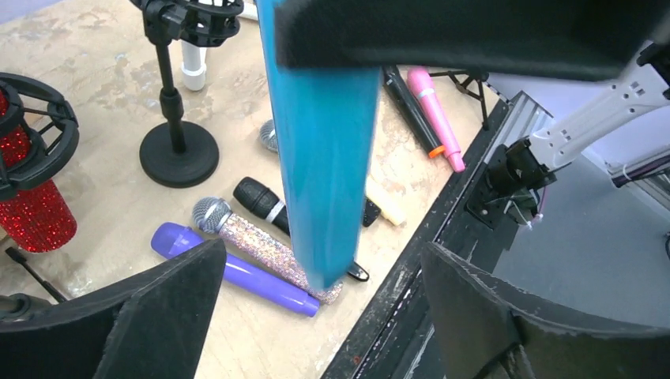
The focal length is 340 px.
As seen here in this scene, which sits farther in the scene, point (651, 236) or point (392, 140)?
point (651, 236)

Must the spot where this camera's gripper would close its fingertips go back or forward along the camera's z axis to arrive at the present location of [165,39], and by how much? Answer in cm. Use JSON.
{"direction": "forward", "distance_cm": 16.1}

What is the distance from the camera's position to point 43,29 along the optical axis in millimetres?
530

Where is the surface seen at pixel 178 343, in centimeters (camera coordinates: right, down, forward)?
(-5.0, 4.7, 10.5)

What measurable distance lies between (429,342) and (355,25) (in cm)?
52.7

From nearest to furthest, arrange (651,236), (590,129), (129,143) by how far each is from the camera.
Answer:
(590,129)
(129,143)
(651,236)

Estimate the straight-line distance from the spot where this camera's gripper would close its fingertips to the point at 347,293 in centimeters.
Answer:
38.7

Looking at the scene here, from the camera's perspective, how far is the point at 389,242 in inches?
22.25

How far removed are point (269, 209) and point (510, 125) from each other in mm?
589

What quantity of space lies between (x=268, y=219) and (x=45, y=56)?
424 millimetres

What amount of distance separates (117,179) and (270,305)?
0.915 ft

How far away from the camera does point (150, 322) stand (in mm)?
89

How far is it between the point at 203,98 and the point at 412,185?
0.394 metres

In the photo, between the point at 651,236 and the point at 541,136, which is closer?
the point at 541,136

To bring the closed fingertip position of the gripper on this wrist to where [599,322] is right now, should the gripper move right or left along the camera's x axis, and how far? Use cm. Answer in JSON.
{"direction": "right", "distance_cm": 5.6}

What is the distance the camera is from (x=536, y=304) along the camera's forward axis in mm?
80

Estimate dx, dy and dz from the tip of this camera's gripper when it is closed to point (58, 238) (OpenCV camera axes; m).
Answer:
(-0.211, 0.012, 0.114)

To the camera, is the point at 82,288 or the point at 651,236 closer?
the point at 82,288

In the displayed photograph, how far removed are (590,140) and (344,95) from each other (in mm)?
508

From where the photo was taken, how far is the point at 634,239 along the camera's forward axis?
0.732 meters

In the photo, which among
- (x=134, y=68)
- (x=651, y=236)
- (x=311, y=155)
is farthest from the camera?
(x=651, y=236)

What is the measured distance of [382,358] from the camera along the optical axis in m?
0.487

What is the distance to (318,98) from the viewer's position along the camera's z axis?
10.2 centimetres

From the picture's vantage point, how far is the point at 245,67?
61.6cm

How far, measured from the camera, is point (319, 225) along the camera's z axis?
137 mm

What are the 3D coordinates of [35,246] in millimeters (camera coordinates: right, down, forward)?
(-230, 42, 256)

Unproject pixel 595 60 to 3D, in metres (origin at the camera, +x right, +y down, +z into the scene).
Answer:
(0.060, -0.031, 0.079)
